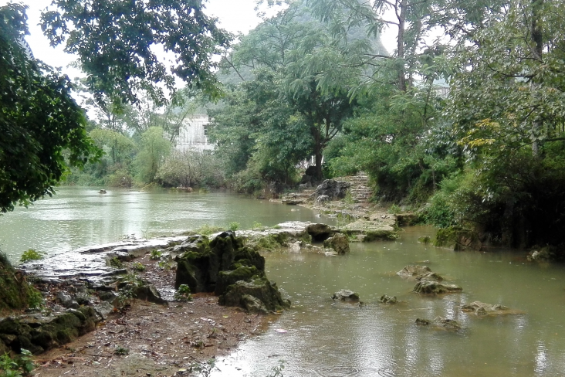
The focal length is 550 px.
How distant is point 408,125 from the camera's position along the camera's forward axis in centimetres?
2153

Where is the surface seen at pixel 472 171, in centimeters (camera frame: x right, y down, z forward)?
(522, -45, 1501)

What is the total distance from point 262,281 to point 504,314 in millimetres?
3289

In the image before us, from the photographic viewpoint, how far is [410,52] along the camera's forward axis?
2427cm

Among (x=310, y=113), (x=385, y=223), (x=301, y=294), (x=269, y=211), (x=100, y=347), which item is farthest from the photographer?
(x=310, y=113)

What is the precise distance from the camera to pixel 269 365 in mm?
5200

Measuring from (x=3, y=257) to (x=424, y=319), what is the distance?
510 cm

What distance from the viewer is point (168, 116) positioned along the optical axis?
216ft

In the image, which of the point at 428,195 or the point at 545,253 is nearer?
the point at 545,253

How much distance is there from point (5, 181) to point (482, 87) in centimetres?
968

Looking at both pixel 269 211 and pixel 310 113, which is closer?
pixel 269 211

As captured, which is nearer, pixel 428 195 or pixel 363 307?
pixel 363 307

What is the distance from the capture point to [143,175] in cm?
5484

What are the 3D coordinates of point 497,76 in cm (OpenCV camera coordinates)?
(466, -243, 1193)

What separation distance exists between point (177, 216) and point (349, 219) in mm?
6837

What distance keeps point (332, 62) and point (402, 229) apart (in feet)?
34.2

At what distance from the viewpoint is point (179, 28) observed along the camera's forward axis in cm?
849

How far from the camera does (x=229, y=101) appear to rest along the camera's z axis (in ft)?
131

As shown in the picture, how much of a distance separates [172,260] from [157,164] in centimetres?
4415

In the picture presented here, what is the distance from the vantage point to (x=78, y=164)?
337 inches

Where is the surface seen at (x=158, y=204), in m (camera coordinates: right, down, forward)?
(-6.66, 0.86, 29.53)

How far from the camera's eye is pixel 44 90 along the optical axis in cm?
751

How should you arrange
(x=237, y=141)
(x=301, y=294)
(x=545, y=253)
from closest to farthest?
(x=301, y=294) → (x=545, y=253) → (x=237, y=141)
